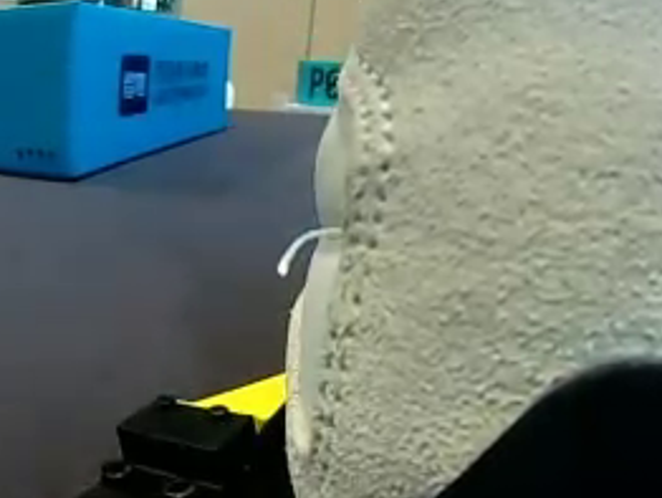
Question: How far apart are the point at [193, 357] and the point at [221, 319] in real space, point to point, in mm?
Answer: Approx. 29 millimetres

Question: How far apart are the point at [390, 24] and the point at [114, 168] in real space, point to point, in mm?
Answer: Approx. 454 millimetres

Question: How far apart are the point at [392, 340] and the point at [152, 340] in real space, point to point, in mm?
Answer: Approx. 151 millimetres

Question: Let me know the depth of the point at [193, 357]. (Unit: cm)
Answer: Approx. 18.3 centimetres

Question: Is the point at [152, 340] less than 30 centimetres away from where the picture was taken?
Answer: Yes

